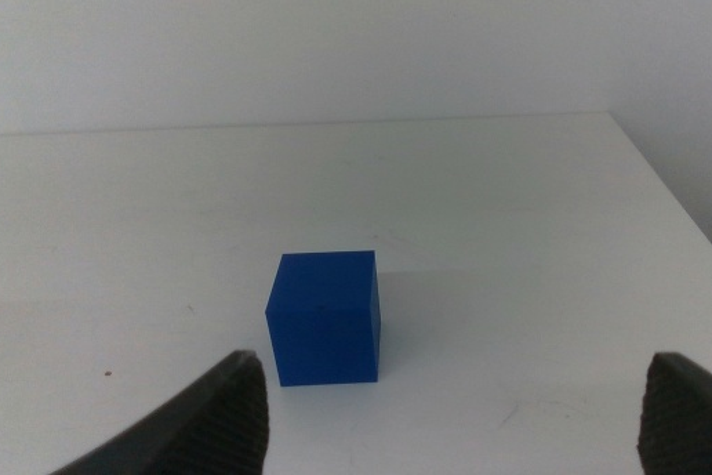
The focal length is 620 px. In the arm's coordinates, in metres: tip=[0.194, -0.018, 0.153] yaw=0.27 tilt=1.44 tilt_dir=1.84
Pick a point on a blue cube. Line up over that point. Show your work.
Blue cube: at (322, 321)
Going straight down, the gripper lands: below the image
Gap right in the image ≈ -0.057 m
Gap up in the image ≈ 0.153 m
Image right, in the arm's axes = (cos(yaw), sin(yaw)) = (cos(0.27), sin(0.27)) = (0.964, 0.267)
Image up, in the arm's axes = (-sin(yaw), cos(yaw)) = (-0.267, 0.964)
Move = gap right * image right + gap up * image up = -0.057 * (0.964, 0.267) + 0.153 * (-0.267, 0.964) = (-0.096, 0.132) m
New position = tip + move = (0.194, -0.018) + (-0.096, 0.132) = (0.098, 0.114) m
Length of the move = sqrt((-0.096)^2 + 0.132^2) = 0.163 m
Already lined up (within 0.02 m)? 0.163 >= 0.02, so no
